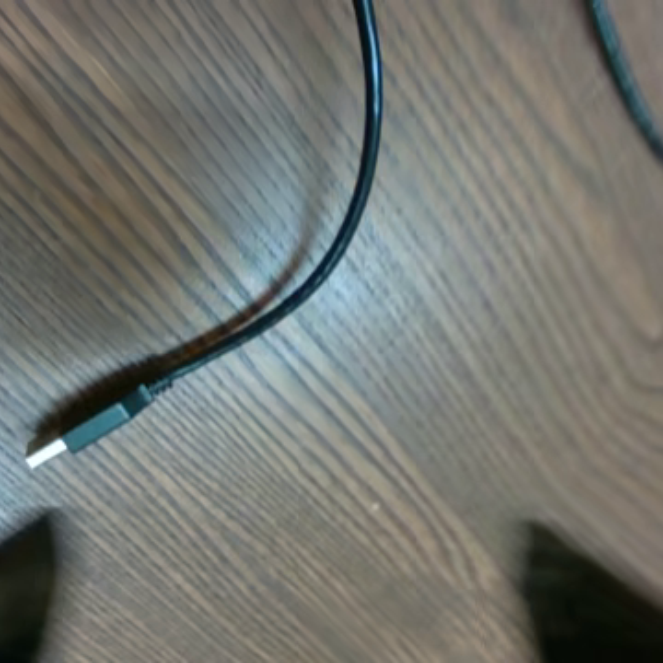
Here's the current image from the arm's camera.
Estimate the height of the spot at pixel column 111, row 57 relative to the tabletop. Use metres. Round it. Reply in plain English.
Its height is 0.00 m.
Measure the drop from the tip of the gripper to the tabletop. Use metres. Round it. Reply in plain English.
The tips are 0.11 m up.
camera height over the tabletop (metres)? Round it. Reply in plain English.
It's 0.19 m up.
